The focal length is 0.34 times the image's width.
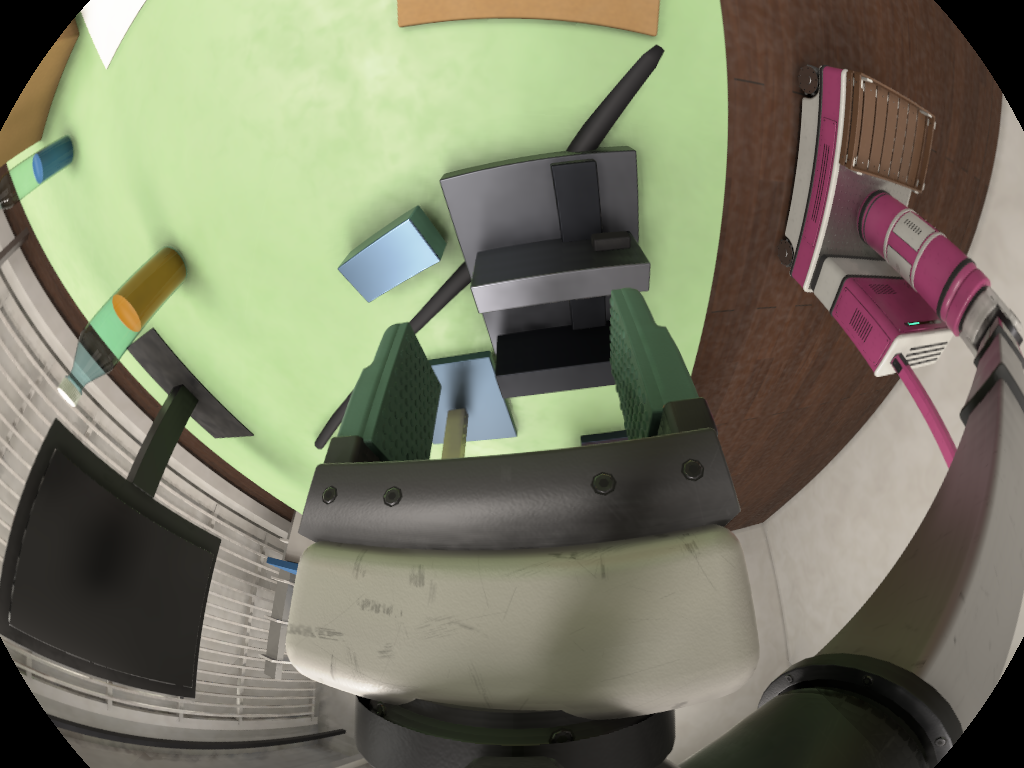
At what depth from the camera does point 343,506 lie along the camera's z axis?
0.067 meters

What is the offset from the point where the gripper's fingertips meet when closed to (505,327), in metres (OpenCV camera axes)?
(-0.009, -0.051, 0.271)

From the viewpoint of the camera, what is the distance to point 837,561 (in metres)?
2.357

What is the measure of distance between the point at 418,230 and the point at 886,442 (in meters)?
4.033

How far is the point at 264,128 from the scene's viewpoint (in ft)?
0.714

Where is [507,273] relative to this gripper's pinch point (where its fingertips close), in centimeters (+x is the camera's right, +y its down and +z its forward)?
(-0.5, -7.9, 15.4)

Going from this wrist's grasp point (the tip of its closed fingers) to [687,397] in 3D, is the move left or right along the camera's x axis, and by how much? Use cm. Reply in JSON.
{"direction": "right", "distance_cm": 4.1}

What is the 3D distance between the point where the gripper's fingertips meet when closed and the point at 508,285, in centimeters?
16.4

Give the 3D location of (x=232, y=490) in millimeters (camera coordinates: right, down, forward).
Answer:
(-3428, 1306, 3099)

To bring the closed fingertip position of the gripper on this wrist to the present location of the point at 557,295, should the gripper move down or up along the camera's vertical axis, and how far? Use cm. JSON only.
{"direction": "up", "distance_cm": 6.0}

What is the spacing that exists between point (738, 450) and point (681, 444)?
2.946 metres

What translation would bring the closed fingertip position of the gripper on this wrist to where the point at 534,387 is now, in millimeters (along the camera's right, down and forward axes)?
(23, 20, 248)

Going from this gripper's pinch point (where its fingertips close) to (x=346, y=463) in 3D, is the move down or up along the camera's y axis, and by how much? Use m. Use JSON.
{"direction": "down", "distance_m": 0.035}

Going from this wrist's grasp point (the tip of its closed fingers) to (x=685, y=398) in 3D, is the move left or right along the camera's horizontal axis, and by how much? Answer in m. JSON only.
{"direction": "right", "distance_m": 0.041}

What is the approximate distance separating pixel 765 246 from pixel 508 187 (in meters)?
1.376

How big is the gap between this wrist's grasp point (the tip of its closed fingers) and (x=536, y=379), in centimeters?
24.0

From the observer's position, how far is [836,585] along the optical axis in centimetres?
226.3

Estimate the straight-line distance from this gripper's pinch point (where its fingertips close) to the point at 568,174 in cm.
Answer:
21.0

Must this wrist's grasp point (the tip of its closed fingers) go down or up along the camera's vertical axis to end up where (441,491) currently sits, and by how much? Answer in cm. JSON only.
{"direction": "down", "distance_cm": 3.8}

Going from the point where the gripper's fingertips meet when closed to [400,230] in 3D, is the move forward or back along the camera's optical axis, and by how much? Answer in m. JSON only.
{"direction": "forward", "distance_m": 0.160}
